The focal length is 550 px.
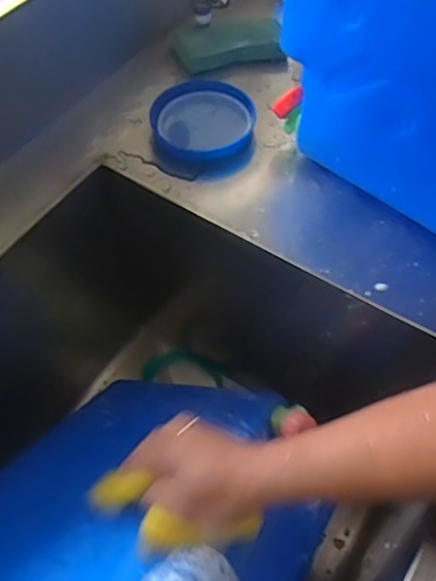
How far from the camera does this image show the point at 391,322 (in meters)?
0.520

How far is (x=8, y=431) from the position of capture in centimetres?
89.9

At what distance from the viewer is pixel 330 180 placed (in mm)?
598

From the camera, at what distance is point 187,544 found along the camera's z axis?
443mm

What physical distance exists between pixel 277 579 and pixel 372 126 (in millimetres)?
418

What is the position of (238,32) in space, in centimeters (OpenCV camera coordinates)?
(2.6, -32.9, 68.7)

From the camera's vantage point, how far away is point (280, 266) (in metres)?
0.563

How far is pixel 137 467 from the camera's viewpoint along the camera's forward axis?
19.24 inches

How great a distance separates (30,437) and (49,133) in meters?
0.492

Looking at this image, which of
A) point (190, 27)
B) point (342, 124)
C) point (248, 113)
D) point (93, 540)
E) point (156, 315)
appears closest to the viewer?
point (93, 540)

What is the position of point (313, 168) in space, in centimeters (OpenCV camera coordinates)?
(10.7, -13.6, 60.9)

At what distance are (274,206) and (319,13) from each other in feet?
0.644

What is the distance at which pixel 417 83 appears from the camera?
42.3cm

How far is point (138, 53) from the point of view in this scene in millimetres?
726

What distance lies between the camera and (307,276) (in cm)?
54.7

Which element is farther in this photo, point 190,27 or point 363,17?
point 190,27

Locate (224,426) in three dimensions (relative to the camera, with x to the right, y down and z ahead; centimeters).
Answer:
(0.7, 14.4, 59.1)

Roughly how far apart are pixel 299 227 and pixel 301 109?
12.2cm

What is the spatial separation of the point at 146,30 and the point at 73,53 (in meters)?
0.100

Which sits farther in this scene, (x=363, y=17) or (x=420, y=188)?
(x=420, y=188)

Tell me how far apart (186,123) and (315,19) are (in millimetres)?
229

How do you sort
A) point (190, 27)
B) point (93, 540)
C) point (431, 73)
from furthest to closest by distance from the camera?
point (190, 27)
point (93, 540)
point (431, 73)

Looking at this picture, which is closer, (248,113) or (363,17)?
(363,17)
